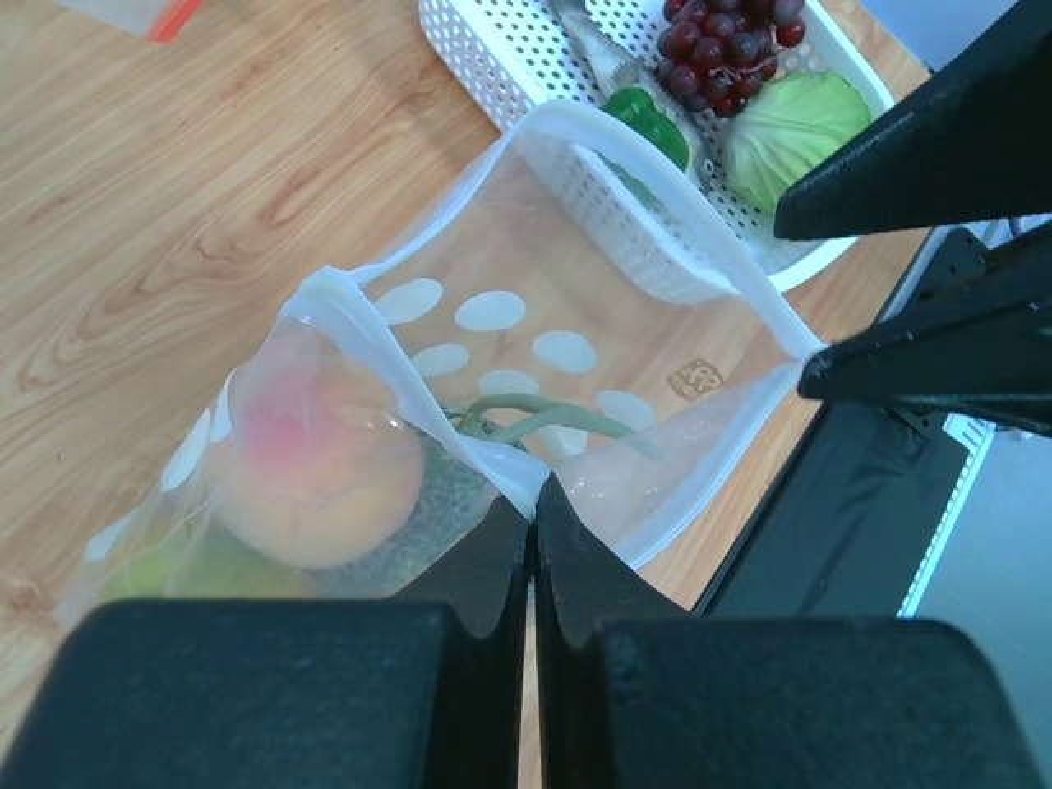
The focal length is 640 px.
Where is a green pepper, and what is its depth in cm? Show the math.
Location: (630, 106)
Edge pixels: (614, 92), (690, 151)
Size in pixels = √((690 − 614)² + (151 − 92)²) = 96 px
Physical size ≈ 6.0 cm
Distance from the camera = focal length × physical size / size in pixels = 640 × 6.0 / 96 = 40.0 cm
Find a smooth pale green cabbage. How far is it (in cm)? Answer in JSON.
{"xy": [801, 115], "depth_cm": 41.6}
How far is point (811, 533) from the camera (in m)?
0.440
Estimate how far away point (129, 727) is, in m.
0.029
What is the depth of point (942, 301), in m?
0.099
